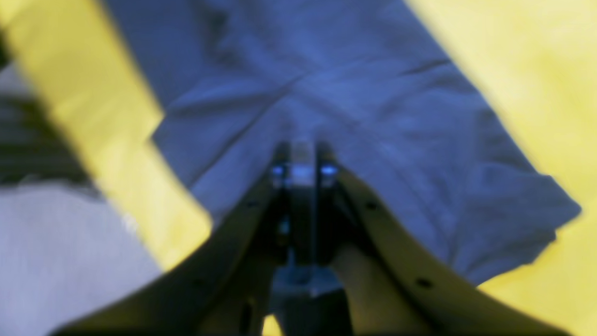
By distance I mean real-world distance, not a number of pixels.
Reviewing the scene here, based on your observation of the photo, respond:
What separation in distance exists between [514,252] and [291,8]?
0.245 m

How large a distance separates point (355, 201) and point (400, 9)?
194mm

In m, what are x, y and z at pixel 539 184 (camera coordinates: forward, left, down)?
(0.217, -0.185, 0.013)

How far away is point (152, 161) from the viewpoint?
0.758 ft

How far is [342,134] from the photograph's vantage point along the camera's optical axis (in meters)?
0.209

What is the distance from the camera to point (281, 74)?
22.0cm

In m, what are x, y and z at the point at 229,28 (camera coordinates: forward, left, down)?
(0.223, 0.051, -0.104)

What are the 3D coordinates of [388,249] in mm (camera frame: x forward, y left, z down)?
(65, -20, 18)

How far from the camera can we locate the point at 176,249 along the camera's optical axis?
234 mm

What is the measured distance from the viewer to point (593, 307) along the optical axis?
8.72 inches

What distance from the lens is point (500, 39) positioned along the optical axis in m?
0.217

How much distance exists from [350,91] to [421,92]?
2.10 inches

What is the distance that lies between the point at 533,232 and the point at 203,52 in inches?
11.17

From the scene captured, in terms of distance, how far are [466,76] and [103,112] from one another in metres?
0.279

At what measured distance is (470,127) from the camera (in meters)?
0.214

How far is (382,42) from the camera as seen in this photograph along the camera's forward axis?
8.67 inches

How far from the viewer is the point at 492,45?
0.217m

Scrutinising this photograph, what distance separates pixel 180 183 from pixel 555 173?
288 mm
